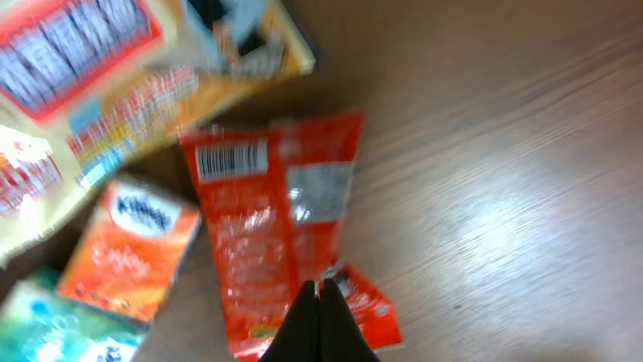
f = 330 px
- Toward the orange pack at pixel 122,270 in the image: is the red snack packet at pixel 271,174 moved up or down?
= down
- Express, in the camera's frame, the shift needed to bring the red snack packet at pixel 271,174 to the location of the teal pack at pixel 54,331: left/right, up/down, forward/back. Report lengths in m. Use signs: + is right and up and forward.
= (-0.124, -0.089, +0.004)
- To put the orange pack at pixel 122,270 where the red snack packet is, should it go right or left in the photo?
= right
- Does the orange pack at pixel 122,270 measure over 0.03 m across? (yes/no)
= yes
